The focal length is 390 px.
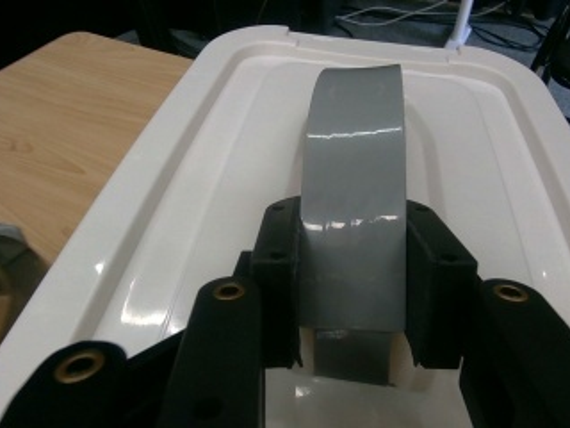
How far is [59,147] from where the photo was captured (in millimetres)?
382

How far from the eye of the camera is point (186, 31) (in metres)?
1.45

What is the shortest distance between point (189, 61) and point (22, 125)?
0.19 meters

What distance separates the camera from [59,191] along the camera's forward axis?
0.34m

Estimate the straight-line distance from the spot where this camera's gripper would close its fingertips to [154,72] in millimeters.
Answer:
417

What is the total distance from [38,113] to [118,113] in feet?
0.29

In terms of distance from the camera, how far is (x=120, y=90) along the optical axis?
1.430 ft

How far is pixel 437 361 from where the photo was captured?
0.233 feet

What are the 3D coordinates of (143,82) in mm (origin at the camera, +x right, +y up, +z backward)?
(-158, 147, -441)

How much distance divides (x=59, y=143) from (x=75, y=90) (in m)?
0.09

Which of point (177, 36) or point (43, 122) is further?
point (177, 36)

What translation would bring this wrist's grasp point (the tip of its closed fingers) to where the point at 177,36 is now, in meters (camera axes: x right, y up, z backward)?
(-0.414, 0.665, -1.346)

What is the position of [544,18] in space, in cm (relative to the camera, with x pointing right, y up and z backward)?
(113.5, 85.5, -161.8)

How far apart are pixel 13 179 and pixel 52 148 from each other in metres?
0.04

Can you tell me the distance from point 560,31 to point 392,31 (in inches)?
40.38

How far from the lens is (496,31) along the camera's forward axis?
62.80 inches

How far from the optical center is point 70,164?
0.36 m

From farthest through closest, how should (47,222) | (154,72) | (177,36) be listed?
(177,36) > (154,72) > (47,222)

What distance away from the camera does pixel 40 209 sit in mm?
331

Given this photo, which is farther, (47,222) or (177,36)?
(177,36)

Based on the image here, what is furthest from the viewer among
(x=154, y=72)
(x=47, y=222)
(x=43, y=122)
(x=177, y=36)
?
(x=177, y=36)

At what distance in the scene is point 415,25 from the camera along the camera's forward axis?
1691 mm

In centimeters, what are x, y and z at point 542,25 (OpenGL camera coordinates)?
(110.9, 81.1, -159.2)

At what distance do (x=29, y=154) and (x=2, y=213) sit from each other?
7.3cm
